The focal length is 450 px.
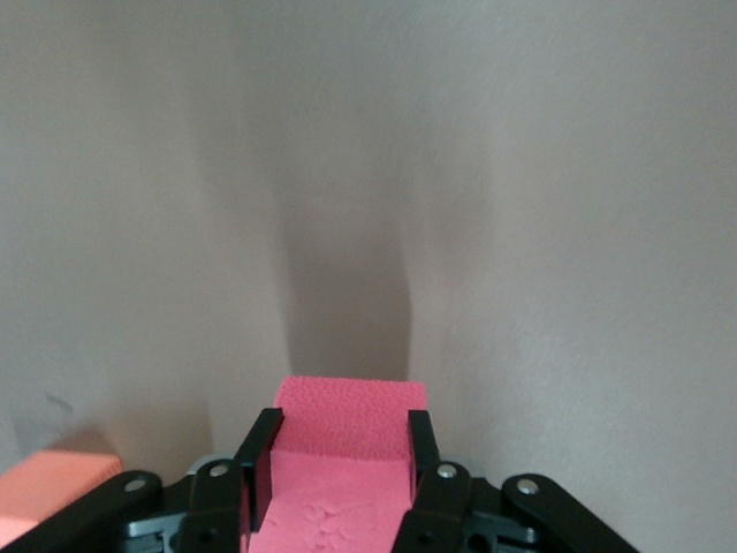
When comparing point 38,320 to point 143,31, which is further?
point 38,320

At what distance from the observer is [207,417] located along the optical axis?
271 millimetres

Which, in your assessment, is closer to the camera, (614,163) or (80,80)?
(614,163)

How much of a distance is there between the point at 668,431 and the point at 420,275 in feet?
0.483

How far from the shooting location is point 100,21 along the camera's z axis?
237 mm

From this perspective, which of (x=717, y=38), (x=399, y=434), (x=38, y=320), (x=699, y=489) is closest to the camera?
(x=399, y=434)

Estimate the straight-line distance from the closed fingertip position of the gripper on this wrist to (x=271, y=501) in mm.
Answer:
33

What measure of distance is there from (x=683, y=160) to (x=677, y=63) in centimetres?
4.2

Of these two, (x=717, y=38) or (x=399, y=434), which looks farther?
(x=717, y=38)

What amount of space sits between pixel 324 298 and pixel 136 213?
0.393ft

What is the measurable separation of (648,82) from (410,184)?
0.376 feet

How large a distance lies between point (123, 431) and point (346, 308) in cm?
17.3

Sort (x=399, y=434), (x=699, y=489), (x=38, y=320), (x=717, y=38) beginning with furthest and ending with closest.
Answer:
(x=38, y=320), (x=699, y=489), (x=717, y=38), (x=399, y=434)

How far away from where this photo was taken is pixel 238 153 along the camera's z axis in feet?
0.777

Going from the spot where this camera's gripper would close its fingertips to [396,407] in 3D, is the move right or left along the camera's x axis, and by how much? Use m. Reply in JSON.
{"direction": "right", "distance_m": 0.019}

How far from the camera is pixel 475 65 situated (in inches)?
8.20

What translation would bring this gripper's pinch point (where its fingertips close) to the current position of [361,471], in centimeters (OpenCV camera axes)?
(0.7, -0.5, -2.9)

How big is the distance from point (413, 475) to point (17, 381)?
0.297m

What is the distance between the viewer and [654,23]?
19.2 cm

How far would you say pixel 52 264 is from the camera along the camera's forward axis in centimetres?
27.1

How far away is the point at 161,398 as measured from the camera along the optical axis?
27.4 cm

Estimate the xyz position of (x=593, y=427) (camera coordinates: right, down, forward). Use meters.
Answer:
(0.115, 0.076, 0.230)

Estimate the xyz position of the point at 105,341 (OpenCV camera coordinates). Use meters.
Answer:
(-0.165, 0.037, 0.274)

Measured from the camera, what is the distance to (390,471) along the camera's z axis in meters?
0.134

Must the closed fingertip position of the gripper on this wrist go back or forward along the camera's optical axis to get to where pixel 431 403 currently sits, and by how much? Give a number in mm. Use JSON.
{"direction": "forward", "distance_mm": 79}

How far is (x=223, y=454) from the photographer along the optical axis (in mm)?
272

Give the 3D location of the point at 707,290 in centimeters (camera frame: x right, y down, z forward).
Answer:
(15.8, 0.4, 20.8)
